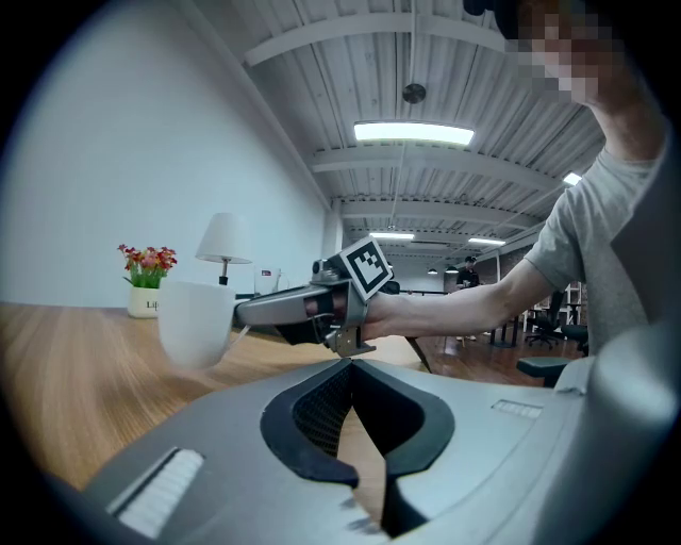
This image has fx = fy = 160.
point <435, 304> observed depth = 8.8 in
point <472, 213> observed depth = 95.7 in
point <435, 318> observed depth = 8.5 in
